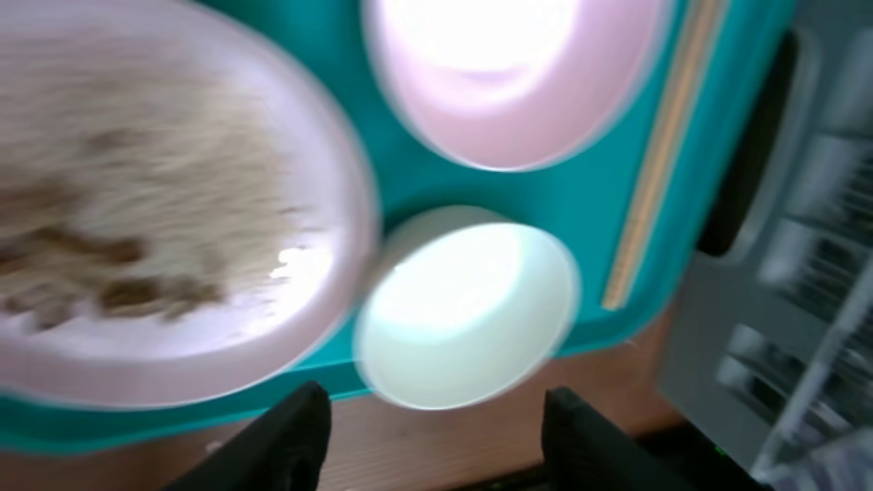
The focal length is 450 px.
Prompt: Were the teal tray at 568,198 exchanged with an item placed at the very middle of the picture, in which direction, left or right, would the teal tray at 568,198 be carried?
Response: left

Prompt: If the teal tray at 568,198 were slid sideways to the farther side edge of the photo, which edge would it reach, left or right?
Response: left

